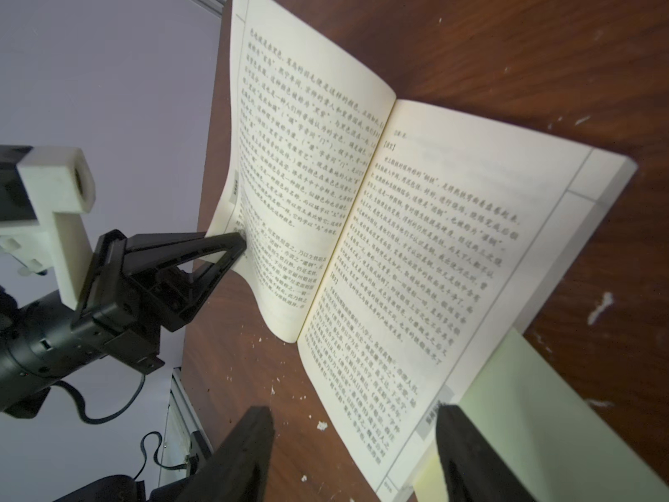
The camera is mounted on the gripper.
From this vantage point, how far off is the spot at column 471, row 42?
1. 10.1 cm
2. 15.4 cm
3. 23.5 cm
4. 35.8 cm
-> 2
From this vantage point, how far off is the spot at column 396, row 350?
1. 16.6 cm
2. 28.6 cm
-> 1
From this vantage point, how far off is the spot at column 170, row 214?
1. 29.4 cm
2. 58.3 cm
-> 2
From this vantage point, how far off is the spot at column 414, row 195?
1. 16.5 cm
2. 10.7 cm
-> 1
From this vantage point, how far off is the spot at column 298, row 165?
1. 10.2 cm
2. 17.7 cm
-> 2
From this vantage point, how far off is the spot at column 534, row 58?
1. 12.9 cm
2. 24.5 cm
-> 1
